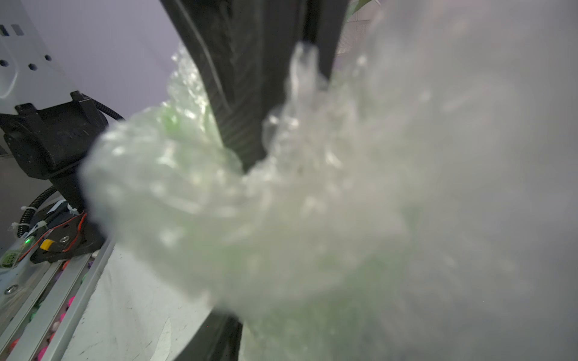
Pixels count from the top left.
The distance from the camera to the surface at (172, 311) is 18.1 cm.
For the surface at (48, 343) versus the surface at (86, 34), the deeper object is the surface at (86, 34).
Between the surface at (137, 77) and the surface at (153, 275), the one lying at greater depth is the surface at (137, 77).
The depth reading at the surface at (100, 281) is 21.4 cm.
